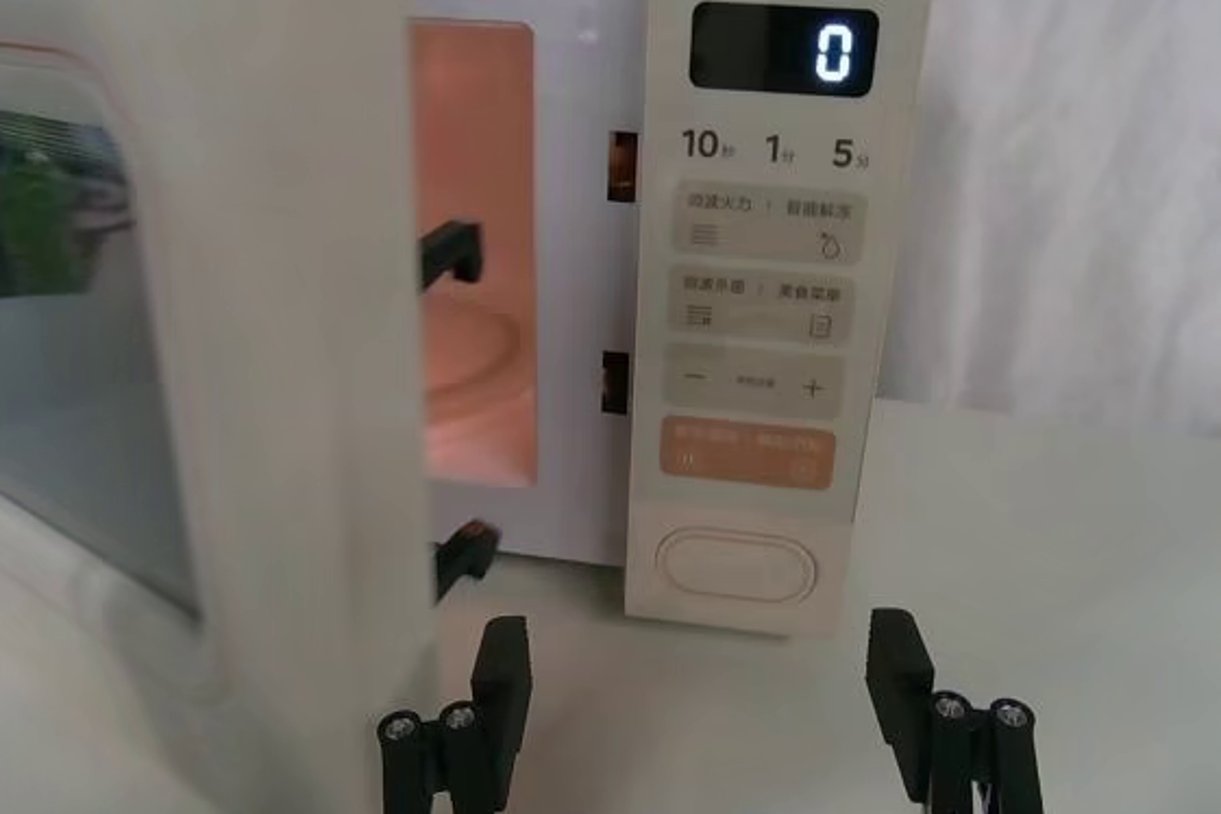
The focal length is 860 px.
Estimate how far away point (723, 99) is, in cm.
24.7
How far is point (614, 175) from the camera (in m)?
0.265
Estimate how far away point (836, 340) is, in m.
0.267
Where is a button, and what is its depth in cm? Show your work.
Position in the image: (754, 566)
Opposite edges: (657, 556), (815, 574)
Size in the image = √((815 − 657)² + (574 − 556)²) = 159 px
True size ≈ 5.6 cm
Depth = focal length × true size / size in the image = 860 × 5.6 / 159 = 30.3 cm
